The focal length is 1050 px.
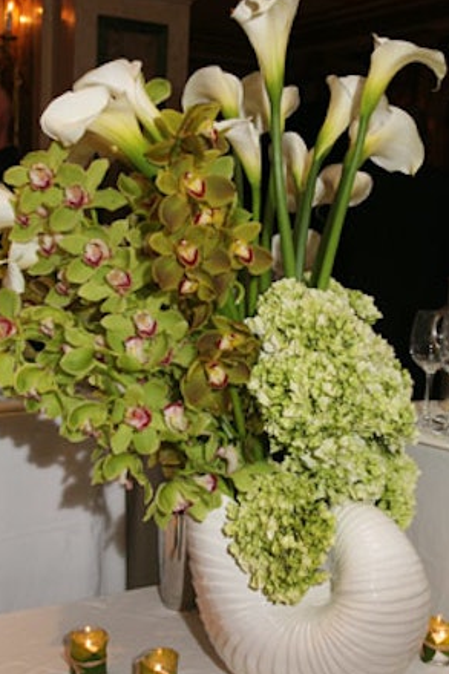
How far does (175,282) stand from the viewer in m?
1.09

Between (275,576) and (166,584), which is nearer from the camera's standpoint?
(275,576)

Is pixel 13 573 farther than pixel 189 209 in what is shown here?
Yes

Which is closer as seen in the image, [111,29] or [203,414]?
[203,414]

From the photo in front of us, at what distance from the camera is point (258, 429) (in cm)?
121

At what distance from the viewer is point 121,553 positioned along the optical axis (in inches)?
74.7

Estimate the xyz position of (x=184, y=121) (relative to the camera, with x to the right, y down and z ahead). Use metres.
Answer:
(-0.04, -0.22, 1.10)

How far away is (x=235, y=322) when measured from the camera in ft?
3.77

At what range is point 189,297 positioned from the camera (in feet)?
3.79

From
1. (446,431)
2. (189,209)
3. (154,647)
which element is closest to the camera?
(189,209)

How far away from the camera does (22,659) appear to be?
127cm

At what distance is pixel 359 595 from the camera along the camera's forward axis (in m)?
1.09

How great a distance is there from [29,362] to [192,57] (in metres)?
11.9

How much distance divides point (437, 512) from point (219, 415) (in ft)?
1.51

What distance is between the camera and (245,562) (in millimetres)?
1150

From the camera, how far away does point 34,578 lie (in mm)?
1815

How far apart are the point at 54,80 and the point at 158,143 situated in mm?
4763

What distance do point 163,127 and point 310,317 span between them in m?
0.26

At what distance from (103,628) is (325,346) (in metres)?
0.51

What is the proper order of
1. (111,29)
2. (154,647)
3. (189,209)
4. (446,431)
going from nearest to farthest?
(189,209), (154,647), (446,431), (111,29)

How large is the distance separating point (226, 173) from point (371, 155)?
24 centimetres

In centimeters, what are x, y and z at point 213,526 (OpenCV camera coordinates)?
(-1, 21, 119)

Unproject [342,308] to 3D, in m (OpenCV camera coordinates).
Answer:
(0.13, -0.03, 1.16)
